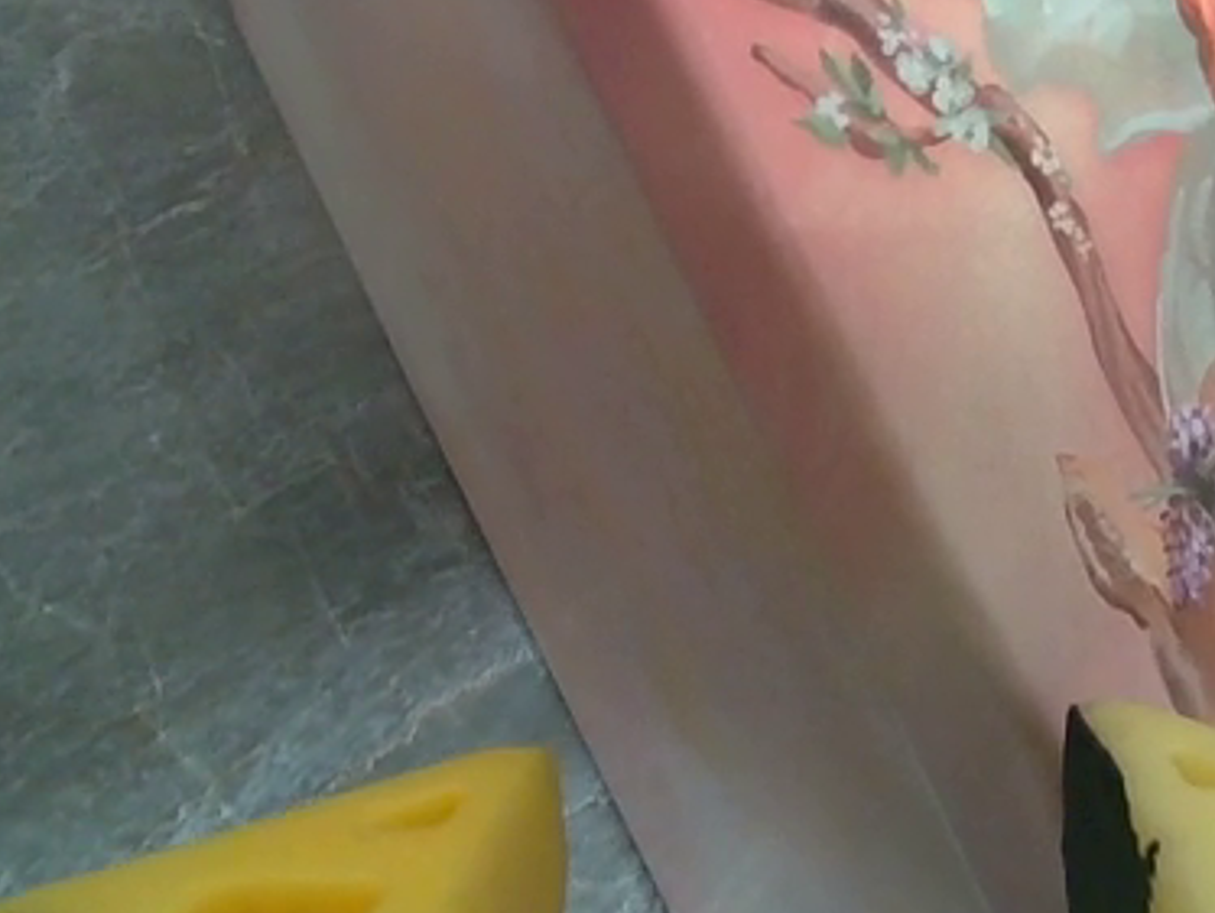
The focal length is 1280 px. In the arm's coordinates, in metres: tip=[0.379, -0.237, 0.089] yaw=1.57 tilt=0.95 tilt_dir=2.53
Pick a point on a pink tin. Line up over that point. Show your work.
Pink tin: pixel (1041, 89)
Going straight down, the gripper lands at: (414, 736)
Error right in the image ≈ 0.018 m
Error up in the image ≈ 0.055 m
Image right, in the arm's axes = (cos(yaw), sin(yaw)) = (cos(1.57), sin(1.57)) = (0.001, 1.000)
Image up, in the arm's axes = (-sin(yaw), cos(yaw)) = (-1.000, 0.001)
Move = error right × image right + error up × image up = 0.018 × (0.001, 1.000) + 0.055 × (-1.000, 0.001) = (-0.055, 0.018) m
Goal = tip + move = (0.379, -0.237) + (-0.055, 0.018) = (0.324, -0.219) m
Distance to move = √((-0.055)² + 0.018²) = 0.058 m
Lined up already (within 0.02 m)? 0.058 ≥ 0.02, so no
